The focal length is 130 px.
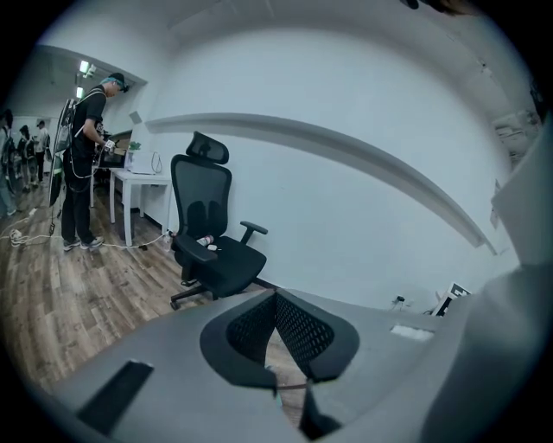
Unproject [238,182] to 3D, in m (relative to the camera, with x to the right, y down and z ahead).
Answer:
(-0.329, -0.363, 1.135)

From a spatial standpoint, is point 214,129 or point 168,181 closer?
point 214,129

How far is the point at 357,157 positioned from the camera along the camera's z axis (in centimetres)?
86.5

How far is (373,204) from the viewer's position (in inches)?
35.48

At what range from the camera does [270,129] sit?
977mm

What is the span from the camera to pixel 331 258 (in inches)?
42.00

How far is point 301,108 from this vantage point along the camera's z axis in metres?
0.758

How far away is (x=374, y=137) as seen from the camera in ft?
2.241

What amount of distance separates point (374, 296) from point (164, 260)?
217.9 centimetres

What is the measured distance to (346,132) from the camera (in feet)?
2.392

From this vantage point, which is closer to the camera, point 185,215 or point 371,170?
point 185,215

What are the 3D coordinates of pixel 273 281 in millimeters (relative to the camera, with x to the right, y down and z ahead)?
(-18, 591, 1250)

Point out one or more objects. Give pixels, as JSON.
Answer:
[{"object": "person", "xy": [85, 164]}]

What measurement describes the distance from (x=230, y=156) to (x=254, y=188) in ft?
1.303

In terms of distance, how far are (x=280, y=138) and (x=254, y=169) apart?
0.337 metres

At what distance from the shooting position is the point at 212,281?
61.1 cm

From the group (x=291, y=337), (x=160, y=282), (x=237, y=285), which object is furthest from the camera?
(x=160, y=282)

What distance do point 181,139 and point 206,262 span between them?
63.04 inches
